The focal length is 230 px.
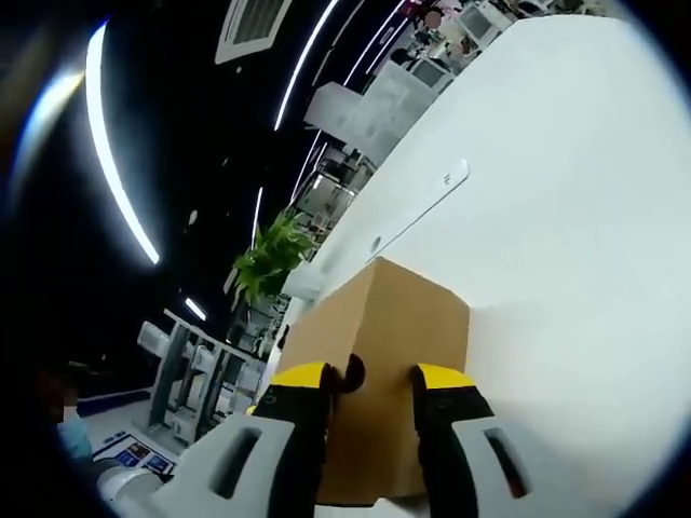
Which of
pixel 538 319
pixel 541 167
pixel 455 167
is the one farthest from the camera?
pixel 455 167

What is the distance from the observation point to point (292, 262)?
0.763 metres

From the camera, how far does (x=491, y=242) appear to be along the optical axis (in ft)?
0.599

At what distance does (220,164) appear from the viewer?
3.092m

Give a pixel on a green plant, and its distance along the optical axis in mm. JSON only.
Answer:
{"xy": [269, 260], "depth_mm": 753}

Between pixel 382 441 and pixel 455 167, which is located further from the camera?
pixel 455 167

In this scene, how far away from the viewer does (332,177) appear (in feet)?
18.071

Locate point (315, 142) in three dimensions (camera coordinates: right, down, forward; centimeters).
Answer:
(-116.2, -304.9, 508.1)

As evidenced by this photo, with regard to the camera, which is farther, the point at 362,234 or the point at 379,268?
the point at 362,234

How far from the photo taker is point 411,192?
42.9 centimetres

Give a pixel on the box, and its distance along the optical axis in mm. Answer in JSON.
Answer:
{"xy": [405, 318], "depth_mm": 130}

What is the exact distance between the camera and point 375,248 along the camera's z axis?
18.69 inches

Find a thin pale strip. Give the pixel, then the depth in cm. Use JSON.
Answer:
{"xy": [425, 201], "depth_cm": 35.1}

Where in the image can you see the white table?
(563, 217)

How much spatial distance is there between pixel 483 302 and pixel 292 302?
157.5 cm

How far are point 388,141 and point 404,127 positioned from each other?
0.351 feet

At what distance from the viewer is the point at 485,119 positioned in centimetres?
27.1

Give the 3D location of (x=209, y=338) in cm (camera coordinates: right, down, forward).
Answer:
(-151.9, 74.9, 181.1)

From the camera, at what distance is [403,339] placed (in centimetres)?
12.6

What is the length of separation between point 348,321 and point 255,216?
5555 mm
